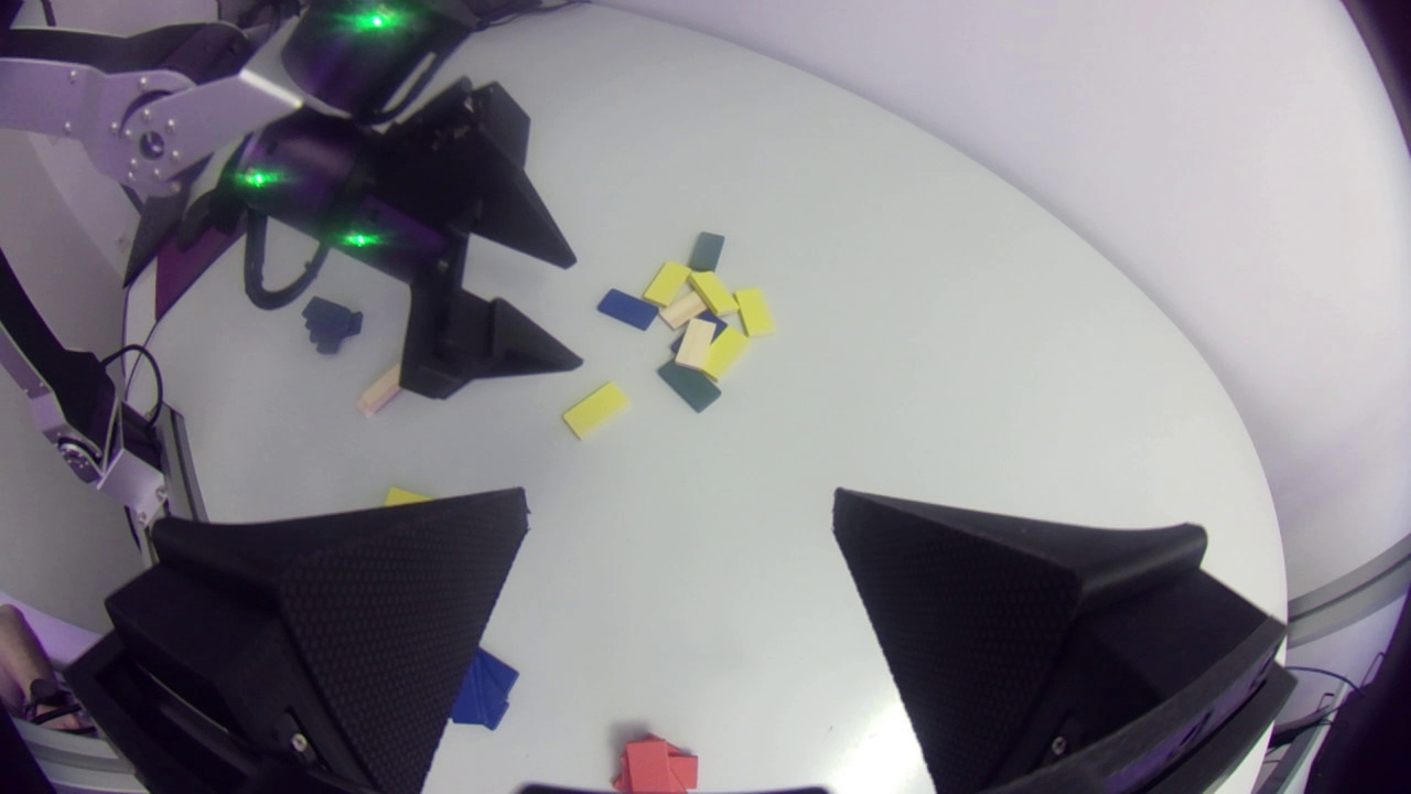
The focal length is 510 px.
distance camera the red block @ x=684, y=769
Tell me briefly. It's roughly 19cm from the lens.
